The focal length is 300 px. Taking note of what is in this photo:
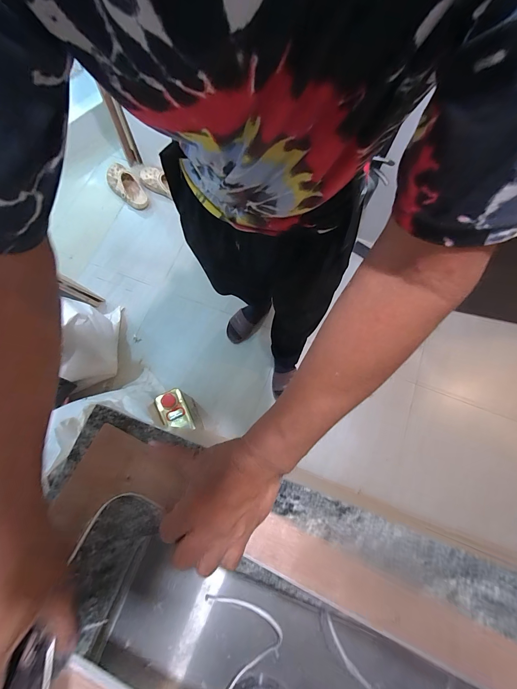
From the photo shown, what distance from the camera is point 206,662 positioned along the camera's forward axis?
0.471 meters

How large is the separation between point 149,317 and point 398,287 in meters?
1.246

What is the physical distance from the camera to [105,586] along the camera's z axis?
312 mm

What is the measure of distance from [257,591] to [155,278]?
1.214 meters

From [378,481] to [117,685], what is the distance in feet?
3.546

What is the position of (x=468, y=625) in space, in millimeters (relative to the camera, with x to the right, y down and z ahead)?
(214, 286, 310)

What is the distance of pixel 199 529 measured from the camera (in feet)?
0.930

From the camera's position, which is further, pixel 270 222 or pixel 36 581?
pixel 270 222

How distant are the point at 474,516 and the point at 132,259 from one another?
1.760m

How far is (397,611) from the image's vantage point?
305 millimetres

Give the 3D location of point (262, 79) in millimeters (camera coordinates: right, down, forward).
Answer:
(3, -184, 211)

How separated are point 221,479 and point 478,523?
1.327m

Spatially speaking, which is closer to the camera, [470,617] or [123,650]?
[470,617]

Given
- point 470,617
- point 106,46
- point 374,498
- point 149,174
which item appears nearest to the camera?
point 106,46

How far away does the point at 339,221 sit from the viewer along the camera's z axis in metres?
0.523

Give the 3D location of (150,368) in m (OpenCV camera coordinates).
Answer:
(-0.447, 0.098, 1.258)

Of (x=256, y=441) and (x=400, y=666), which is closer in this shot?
(x=256, y=441)

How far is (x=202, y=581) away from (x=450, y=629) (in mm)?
388

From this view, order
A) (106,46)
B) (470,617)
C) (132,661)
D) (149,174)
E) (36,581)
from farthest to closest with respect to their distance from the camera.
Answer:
(149,174)
(132,661)
(470,617)
(36,581)
(106,46)

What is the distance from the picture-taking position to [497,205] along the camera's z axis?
17.1cm

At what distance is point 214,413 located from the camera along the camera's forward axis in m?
1.234

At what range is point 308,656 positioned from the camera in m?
0.479

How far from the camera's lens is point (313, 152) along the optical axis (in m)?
0.287
